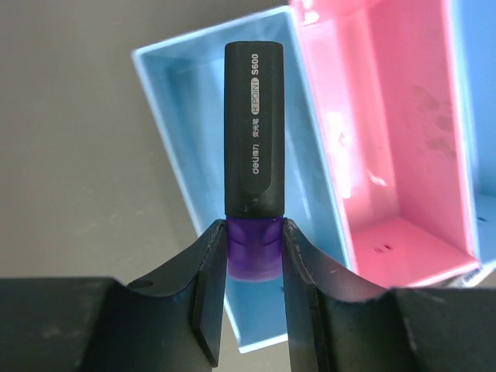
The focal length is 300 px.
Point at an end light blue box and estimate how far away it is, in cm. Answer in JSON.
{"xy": [180, 69], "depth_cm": 19.5}
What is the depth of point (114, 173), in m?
0.212
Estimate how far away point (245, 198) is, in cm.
12.9
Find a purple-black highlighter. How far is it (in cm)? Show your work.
Position in the image: (253, 83)
Endpoints: (254, 42), (254, 280)
Size in pixels = 280 - 42 = 238 px
True size ≈ 10.1 cm
Distance from the camera = focal length × true size / size in pixels = 300 × 10.1 / 238 = 12.7 cm
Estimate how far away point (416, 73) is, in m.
0.174
